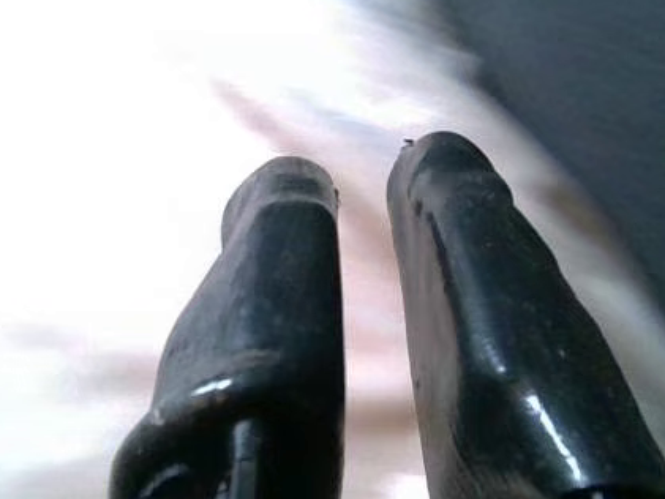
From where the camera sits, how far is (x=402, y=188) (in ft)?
0.289

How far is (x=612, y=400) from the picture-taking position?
2.25 inches

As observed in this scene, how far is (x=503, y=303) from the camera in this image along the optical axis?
0.198 feet

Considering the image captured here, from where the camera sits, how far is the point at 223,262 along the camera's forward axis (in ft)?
0.222

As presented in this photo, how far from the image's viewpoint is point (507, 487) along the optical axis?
0.187 feet

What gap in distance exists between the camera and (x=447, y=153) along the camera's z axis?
0.085m
